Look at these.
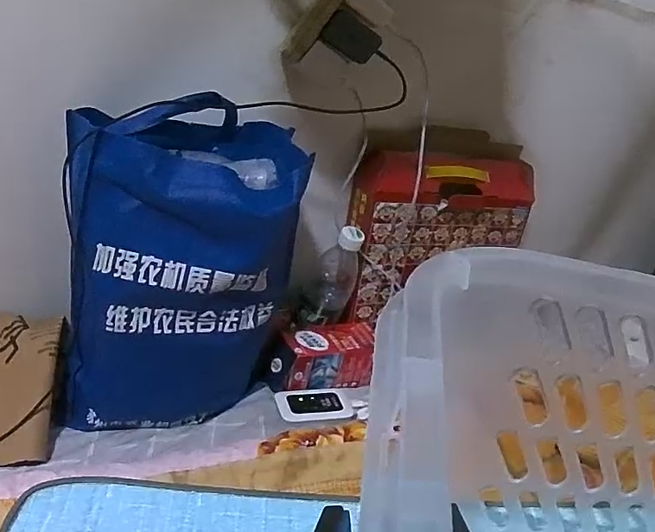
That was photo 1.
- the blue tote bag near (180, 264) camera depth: 25.2 in
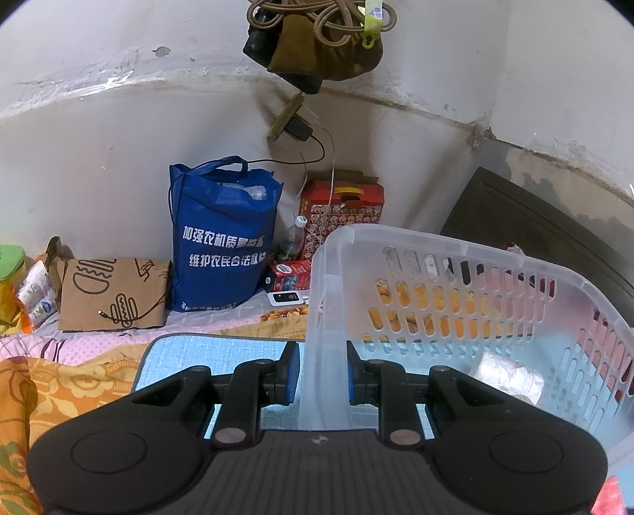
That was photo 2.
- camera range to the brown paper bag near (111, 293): 24.0 in
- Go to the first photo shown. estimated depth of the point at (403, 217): 32.9 in
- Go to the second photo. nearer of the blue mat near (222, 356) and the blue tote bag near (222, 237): the blue mat
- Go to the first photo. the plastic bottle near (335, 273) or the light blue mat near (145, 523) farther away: the plastic bottle
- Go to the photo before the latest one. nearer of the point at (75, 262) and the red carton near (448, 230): the point at (75, 262)
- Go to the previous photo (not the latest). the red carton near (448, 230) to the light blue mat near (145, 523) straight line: 27.2 in
